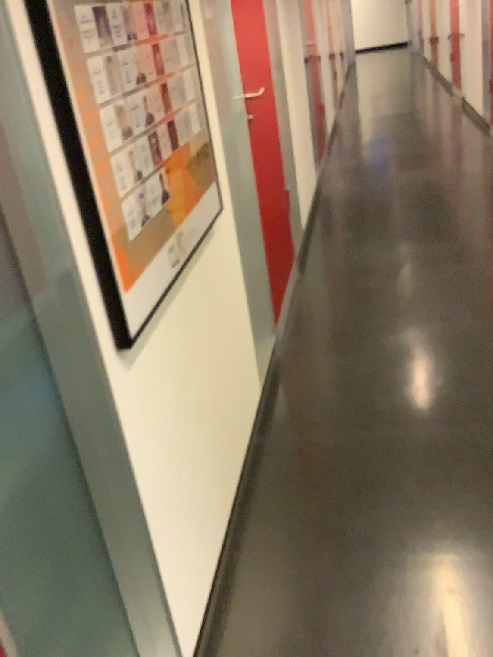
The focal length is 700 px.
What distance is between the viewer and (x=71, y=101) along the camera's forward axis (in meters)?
1.09

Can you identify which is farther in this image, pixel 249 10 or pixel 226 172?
pixel 249 10

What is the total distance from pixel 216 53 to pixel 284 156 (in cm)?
197

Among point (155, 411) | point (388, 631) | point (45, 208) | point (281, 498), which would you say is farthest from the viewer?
point (281, 498)

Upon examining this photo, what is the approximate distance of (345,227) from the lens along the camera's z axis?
455 cm

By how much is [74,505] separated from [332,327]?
2.09 m

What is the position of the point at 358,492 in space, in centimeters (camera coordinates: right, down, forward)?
(34, 50, 210)

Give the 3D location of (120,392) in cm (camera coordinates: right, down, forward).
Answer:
(-23, 11, 123)

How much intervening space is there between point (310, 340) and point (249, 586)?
148 cm

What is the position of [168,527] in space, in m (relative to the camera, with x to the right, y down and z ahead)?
(-0.17, 0.44, 1.51)

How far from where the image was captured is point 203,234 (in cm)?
189

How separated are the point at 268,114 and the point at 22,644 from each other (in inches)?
105

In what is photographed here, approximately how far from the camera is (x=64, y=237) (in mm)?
1085

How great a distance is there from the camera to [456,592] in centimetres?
169

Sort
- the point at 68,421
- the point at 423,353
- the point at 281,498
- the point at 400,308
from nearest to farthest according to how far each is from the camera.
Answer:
the point at 68,421 → the point at 281,498 → the point at 423,353 → the point at 400,308

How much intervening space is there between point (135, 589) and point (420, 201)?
4.02 m

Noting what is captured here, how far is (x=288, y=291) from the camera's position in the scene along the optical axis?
359 cm

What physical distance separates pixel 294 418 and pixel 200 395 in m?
0.83

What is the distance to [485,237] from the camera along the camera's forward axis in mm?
4089

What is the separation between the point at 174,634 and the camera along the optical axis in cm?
149

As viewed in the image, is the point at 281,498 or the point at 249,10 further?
the point at 249,10

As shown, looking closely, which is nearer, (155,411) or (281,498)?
(155,411)

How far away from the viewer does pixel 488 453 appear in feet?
7.17
